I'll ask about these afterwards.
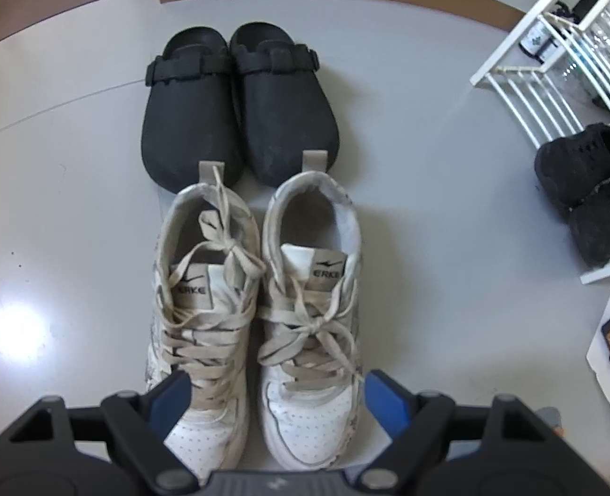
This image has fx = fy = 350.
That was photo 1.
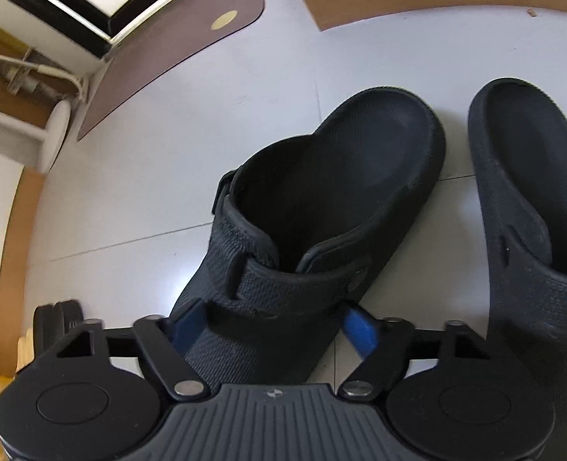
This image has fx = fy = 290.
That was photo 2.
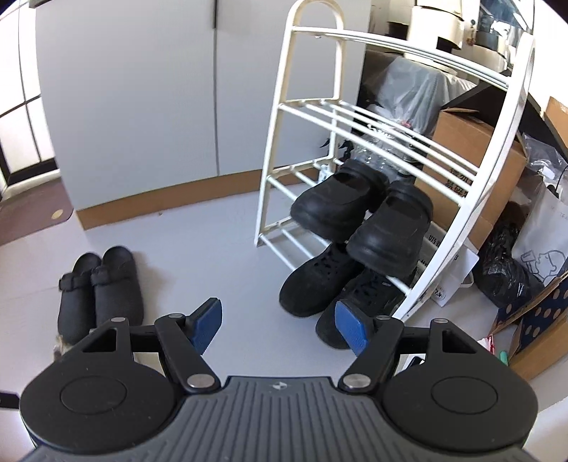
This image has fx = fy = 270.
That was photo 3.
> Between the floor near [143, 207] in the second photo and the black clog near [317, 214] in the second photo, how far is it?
about 26.1cm
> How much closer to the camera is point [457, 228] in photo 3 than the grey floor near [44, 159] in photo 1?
8.6cm
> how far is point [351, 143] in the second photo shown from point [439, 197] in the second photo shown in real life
about 7.3cm
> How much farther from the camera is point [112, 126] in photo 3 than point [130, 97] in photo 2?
8.4cm
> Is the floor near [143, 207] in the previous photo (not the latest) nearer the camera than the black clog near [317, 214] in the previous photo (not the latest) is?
nope
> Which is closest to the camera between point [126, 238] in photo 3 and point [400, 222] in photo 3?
point [400, 222] in photo 3
